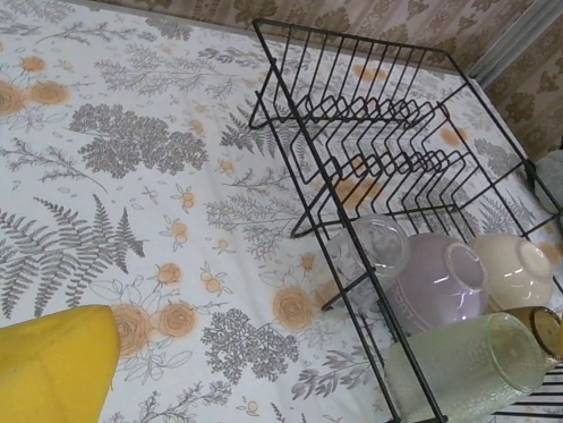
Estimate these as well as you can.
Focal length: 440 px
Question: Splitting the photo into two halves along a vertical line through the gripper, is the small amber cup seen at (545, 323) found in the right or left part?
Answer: right

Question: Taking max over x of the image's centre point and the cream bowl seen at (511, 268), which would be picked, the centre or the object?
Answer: the object

